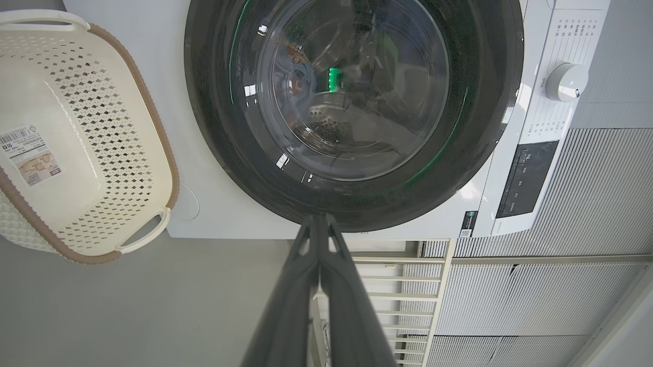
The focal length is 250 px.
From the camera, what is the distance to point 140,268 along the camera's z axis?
0.517m

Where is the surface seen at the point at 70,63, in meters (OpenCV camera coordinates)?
(-0.374, -0.170, 0.348)

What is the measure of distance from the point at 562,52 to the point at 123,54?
0.601 meters

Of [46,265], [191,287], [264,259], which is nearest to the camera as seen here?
[46,265]

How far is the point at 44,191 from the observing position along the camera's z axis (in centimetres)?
35.0

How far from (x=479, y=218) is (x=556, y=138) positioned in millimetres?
172

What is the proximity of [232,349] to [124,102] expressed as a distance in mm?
879

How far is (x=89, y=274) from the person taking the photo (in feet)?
1.355

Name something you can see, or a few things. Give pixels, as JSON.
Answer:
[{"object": "door", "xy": [357, 112]}]

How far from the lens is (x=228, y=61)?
356 mm

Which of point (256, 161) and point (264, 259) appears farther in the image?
point (264, 259)

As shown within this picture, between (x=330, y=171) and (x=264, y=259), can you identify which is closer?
(x=330, y=171)

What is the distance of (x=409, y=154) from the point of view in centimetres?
42.0

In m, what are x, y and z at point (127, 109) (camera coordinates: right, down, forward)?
(-0.324, -0.114, 0.400)

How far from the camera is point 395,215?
1.371 feet

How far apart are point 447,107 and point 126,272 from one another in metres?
0.657

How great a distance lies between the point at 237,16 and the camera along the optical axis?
0.330 meters

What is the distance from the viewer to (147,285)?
0.535 metres
